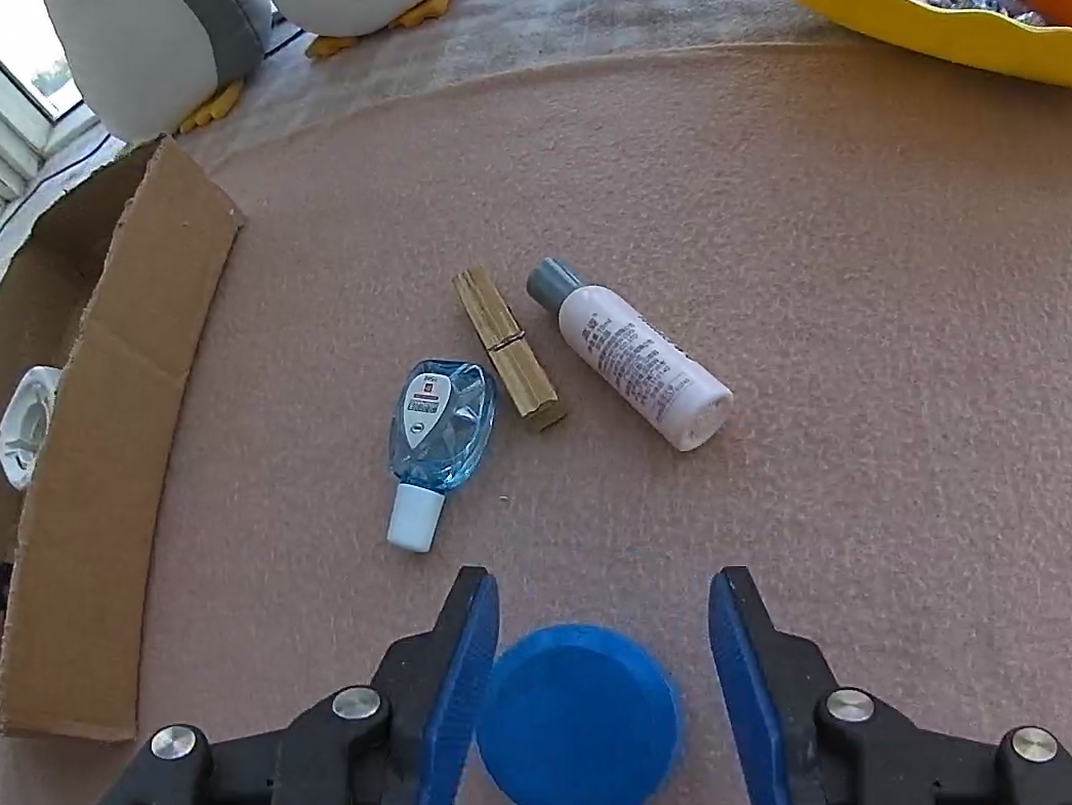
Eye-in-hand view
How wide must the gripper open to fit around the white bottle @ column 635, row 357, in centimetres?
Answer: 1.8 centimetres
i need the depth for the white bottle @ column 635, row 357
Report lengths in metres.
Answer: 0.160 metres
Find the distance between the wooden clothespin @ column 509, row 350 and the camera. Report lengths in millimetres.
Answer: 180 millimetres
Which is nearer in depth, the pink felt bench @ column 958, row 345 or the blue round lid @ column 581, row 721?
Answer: the blue round lid
